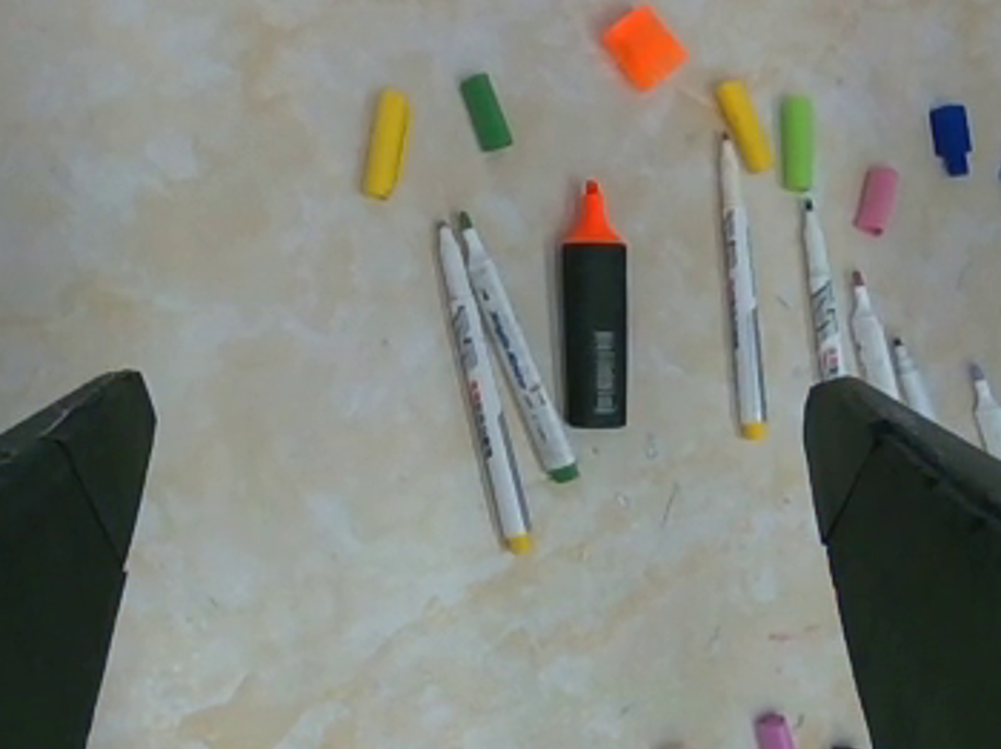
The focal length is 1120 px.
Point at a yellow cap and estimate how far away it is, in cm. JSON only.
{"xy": [393, 107], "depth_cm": 43.4}
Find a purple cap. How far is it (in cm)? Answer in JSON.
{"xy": [776, 733], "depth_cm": 44.9}
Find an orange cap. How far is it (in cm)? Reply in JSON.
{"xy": [590, 227], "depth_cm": 45.0}
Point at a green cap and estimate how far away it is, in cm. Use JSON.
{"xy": [481, 104], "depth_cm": 44.9}
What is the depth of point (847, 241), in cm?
50.6
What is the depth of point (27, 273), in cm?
38.9
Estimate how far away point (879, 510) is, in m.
0.121
